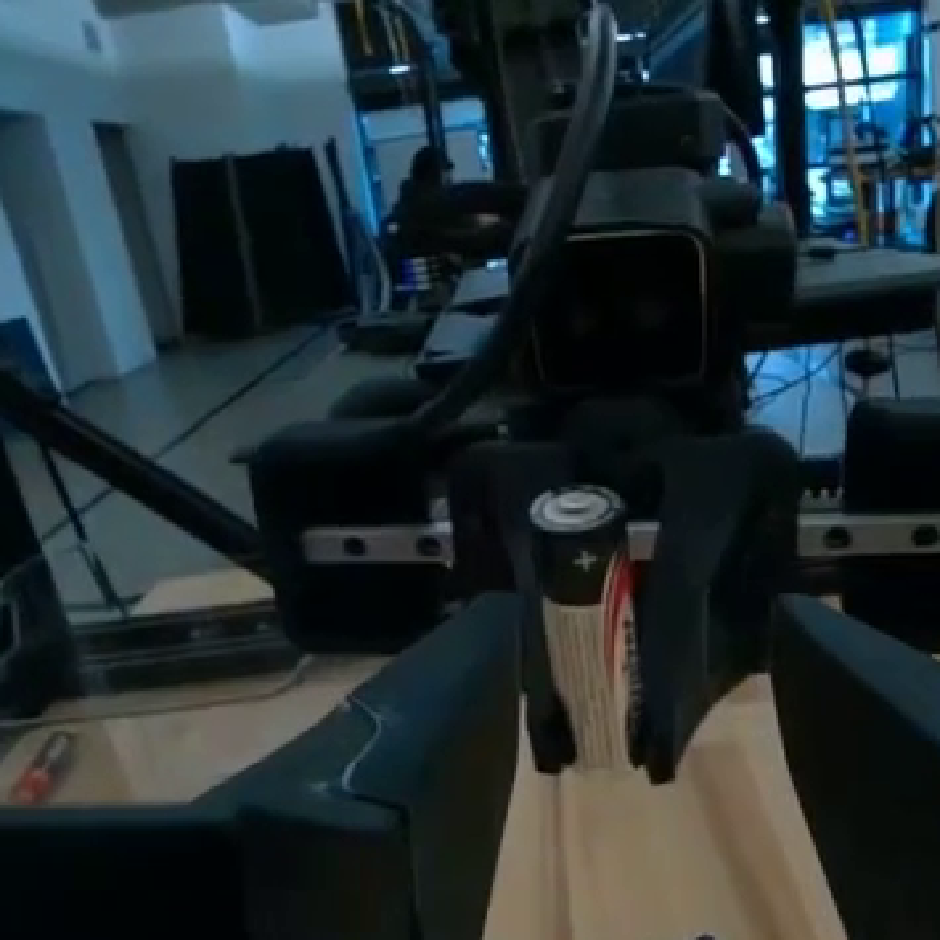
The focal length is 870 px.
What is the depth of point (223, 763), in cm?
47.5
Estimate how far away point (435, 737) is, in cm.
6.9
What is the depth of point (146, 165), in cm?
541.7
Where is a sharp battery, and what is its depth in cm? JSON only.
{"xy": [583, 565], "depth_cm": 12.4}
